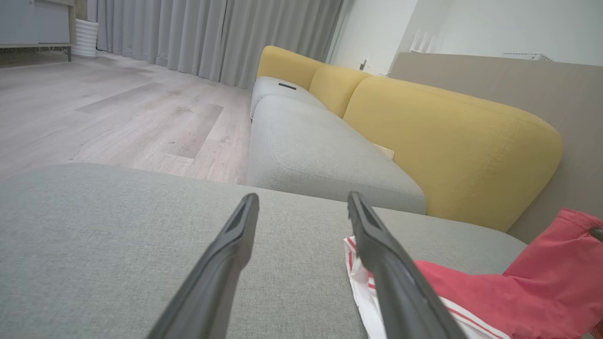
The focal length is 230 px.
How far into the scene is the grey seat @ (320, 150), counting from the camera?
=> 72.8 cm
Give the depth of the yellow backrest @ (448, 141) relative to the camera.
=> 79.0 cm
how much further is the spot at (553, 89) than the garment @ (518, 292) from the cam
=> 46.0 cm
